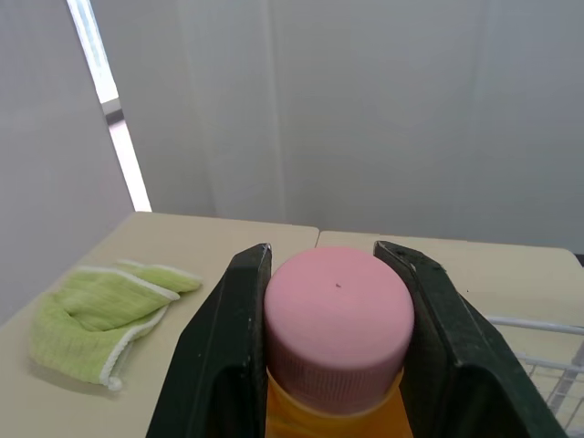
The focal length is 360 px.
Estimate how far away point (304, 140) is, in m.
0.826
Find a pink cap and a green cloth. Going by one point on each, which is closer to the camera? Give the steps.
Pink cap: at (339, 309), depth ≈ 7.0 cm
Green cloth: at (88, 323), depth ≈ 40.6 cm
Compare the depths: 7.0 < 40.6
Closer: pink cap
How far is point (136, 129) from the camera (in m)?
0.761
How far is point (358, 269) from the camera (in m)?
0.079
